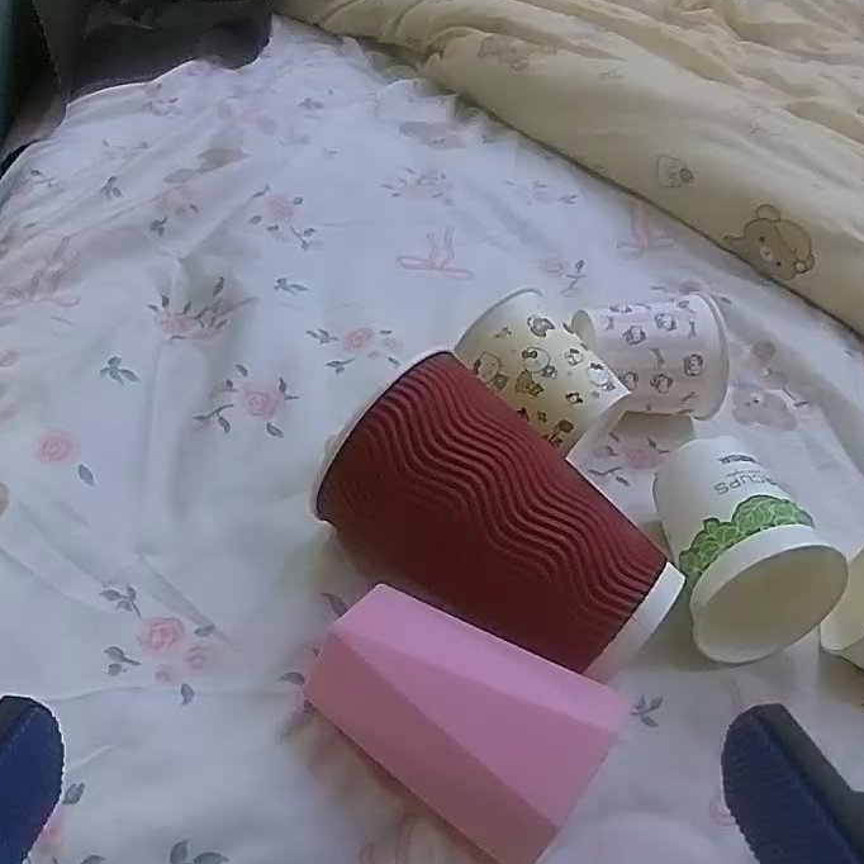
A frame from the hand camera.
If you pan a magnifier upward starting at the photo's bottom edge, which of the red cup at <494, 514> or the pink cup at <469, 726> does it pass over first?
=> the pink cup
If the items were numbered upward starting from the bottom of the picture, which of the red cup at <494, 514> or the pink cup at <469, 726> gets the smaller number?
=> the pink cup
